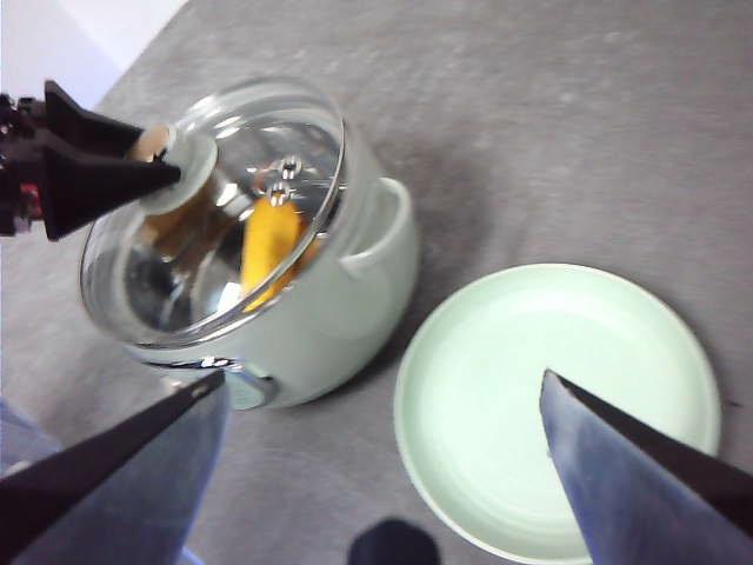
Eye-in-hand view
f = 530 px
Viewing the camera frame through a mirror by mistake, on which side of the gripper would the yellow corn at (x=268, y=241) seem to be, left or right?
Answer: right
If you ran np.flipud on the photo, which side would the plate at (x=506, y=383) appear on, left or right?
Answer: right
